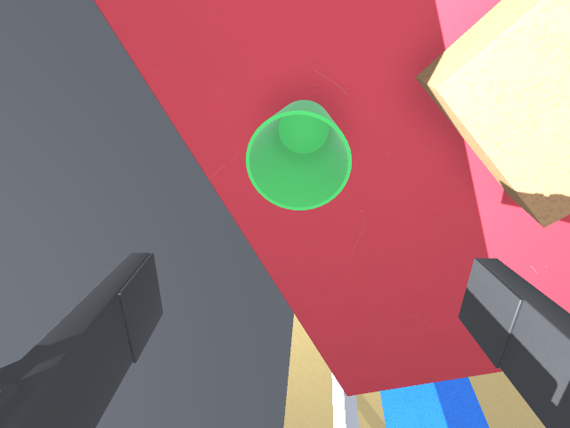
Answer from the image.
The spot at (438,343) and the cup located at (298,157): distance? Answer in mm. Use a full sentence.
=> The estimated distance from the cup located at (298,157) to the spot at (438,343) is 392 millimeters.
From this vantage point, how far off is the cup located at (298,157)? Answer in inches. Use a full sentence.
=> Seen from the camera, the cup located at (298,157) lies at a depth of 13.9 inches.
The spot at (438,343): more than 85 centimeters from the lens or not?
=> no
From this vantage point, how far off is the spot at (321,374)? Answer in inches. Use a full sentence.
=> The range from the camera to the spot at (321,374) is 73.3 inches.
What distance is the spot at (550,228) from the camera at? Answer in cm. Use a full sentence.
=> From where the picture was taken, the spot at (550,228) is about 38.4 centimeters away.
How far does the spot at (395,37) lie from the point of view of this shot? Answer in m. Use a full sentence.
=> Seen from the camera, the spot at (395,37) lies at a depth of 0.297 meters.
